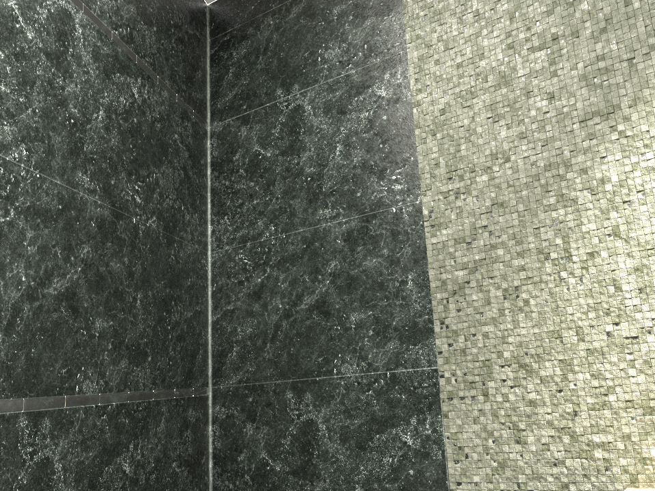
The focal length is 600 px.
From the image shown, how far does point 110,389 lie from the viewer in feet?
6.01

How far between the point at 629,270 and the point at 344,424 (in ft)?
3.50

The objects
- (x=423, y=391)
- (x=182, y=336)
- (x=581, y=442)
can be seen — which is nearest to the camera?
(x=581, y=442)

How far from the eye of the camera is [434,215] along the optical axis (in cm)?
194

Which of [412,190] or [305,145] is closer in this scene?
[412,190]

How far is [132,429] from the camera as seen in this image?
1.92 metres

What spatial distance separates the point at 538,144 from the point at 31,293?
4.64ft

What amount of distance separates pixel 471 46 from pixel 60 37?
1214mm

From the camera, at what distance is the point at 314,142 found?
91.6 inches

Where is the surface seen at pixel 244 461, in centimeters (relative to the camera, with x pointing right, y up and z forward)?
(-30, -81, 231)

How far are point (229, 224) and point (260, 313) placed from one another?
42 cm

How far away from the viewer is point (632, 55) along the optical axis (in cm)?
160

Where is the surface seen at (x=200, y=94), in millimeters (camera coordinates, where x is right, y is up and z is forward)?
(-537, 649, 2683)

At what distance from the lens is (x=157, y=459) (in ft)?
6.72

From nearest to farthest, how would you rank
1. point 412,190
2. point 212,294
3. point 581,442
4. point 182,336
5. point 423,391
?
point 581,442
point 423,391
point 412,190
point 182,336
point 212,294

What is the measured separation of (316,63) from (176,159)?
655 millimetres

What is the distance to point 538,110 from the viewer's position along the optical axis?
1.76m

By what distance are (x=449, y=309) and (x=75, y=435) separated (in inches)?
42.6

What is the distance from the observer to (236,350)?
242 cm

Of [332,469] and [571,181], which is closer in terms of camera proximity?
[571,181]

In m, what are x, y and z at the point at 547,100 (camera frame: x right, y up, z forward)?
(0.67, 0.44, 1.74)

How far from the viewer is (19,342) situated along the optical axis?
4.93 ft

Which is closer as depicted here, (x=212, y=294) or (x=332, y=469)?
(x=332, y=469)
